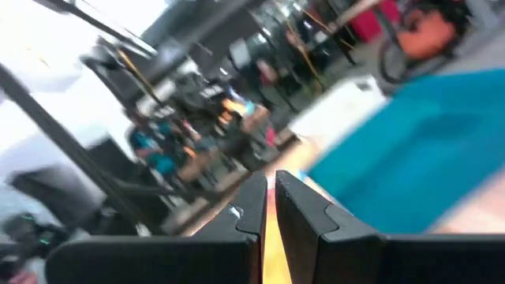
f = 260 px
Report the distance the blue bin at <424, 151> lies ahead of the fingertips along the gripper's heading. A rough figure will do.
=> 0.23 m ahead.
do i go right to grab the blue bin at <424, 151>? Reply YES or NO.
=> YES
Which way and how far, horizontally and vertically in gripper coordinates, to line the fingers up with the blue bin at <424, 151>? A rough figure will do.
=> It's 0.23 m right and 0.08 m down in the gripper's frame.
